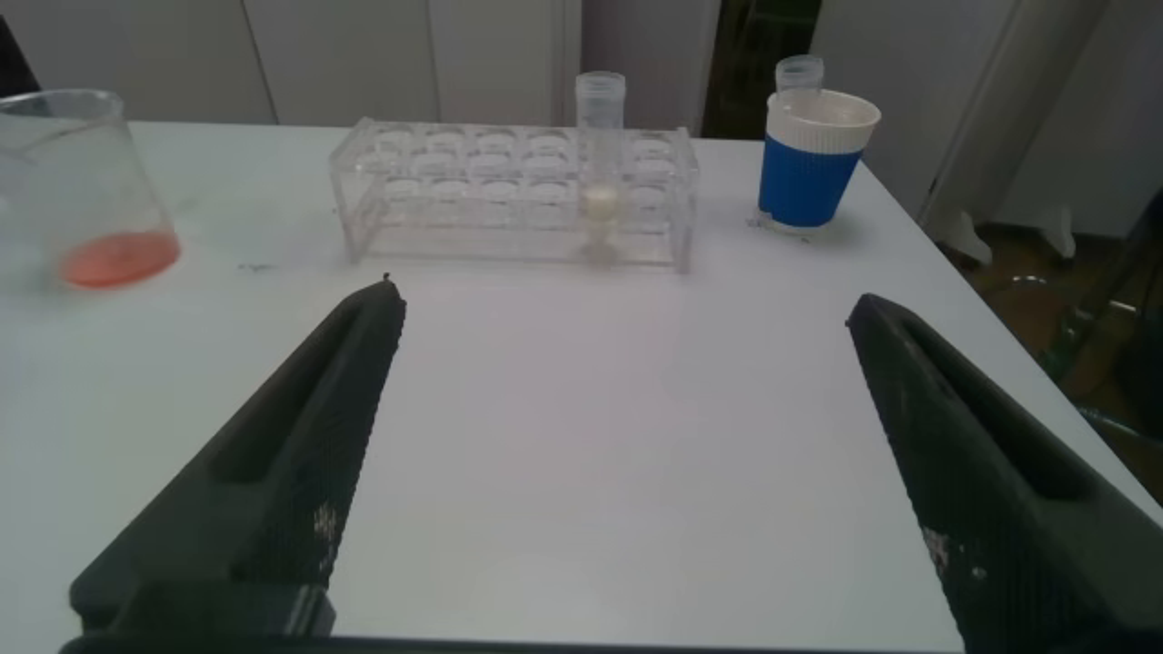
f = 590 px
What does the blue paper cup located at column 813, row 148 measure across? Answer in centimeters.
6 cm
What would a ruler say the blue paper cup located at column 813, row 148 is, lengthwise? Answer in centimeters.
10 cm
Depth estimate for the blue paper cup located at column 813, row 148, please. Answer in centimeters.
41 cm
